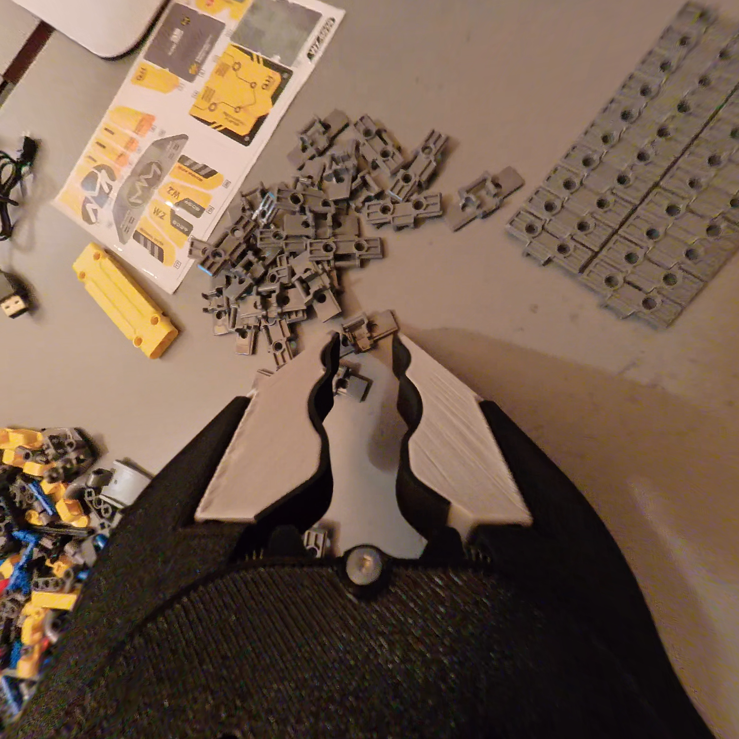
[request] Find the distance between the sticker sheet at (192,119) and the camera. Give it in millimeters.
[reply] Around 197 millimeters.
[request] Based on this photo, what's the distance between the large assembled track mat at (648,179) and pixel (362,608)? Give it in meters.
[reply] Approximately 0.184 meters.
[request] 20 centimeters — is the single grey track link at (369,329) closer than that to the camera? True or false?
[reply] true
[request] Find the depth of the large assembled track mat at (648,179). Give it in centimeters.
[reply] Maybe 12.9 centimeters.
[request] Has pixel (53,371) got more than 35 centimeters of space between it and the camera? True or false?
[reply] false
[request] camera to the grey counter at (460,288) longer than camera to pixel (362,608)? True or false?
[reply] true
